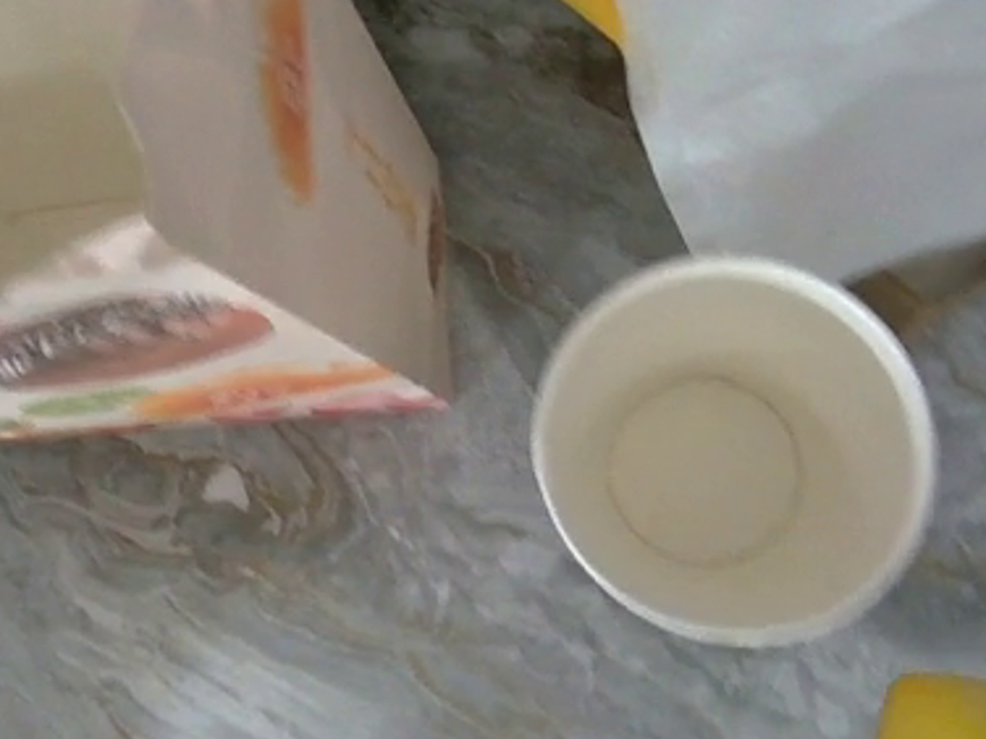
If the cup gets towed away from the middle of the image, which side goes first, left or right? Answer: right
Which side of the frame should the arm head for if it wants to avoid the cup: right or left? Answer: left
